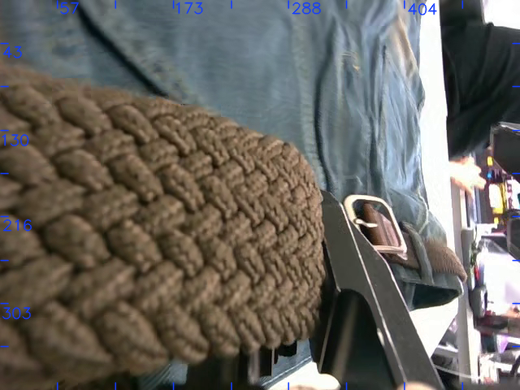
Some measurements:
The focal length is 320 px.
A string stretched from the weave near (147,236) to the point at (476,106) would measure 1.066 meters.
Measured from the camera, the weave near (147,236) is 0.049 meters away.
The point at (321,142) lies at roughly 0.210 meters from the camera.
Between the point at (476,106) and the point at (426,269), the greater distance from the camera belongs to the point at (476,106).
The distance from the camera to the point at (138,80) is 0.112 meters.
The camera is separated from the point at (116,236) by 0.046 meters.
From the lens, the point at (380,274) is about 0.064 meters away.
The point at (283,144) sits 0.067 meters from the camera.
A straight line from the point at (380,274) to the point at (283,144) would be 0.033 meters long.
